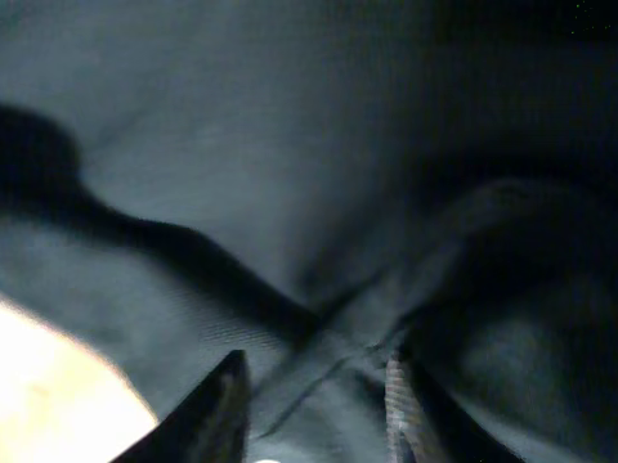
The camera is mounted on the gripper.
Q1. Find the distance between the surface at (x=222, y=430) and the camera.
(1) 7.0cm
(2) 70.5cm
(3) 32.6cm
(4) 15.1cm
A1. (1) 7.0cm

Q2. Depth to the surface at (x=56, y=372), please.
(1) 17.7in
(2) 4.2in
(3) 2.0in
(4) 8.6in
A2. (4) 8.6in

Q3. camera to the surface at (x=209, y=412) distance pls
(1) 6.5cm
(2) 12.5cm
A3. (1) 6.5cm

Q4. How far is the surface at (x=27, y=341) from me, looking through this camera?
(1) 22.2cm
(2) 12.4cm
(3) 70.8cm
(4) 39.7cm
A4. (1) 22.2cm

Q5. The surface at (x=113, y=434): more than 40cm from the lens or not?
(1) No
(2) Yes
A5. (1) No

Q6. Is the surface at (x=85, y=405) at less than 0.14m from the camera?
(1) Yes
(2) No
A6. (2) No

